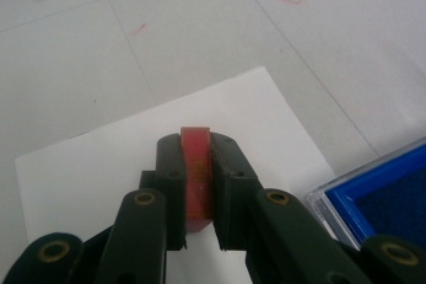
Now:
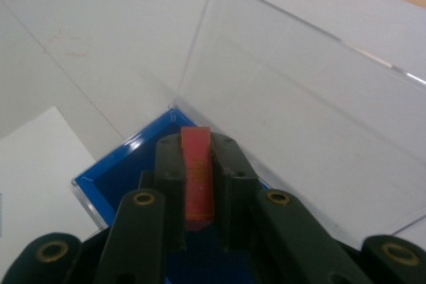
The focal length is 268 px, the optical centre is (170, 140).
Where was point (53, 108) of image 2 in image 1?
[261, 69]
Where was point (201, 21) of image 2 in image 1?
out of view
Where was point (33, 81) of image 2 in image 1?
[230, 24]
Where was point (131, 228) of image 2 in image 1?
on the gripper
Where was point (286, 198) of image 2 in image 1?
on the gripper
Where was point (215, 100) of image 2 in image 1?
out of view
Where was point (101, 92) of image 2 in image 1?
[327, 62]
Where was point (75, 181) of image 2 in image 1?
[325, 193]
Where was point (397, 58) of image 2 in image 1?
out of view
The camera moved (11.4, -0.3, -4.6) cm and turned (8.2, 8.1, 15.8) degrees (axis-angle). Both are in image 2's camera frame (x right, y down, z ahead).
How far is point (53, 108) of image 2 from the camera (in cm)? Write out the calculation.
Match in image 1: (261, 69)
Lens distortion: small
Corrected for the turn = (261, 69) rotated by (-8.2, -8.1, -15.8) degrees = (203, 94)
Parallax in x = 203 - 53 = 150 px
Pixels from centre = 203 - 170 = 33 px
Depth = (focal length * move right - pixels from centre * move ahead) / parallax = (268 * 11.4 - 33 * (-4.6)) / 150 = (3055.2 - (-151.8)) / 150 = 3207 / 150 = 21.4 cm
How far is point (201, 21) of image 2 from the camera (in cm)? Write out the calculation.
Match in image 1: out of view, so can't triangulate
Depth ~ 26.1 cm
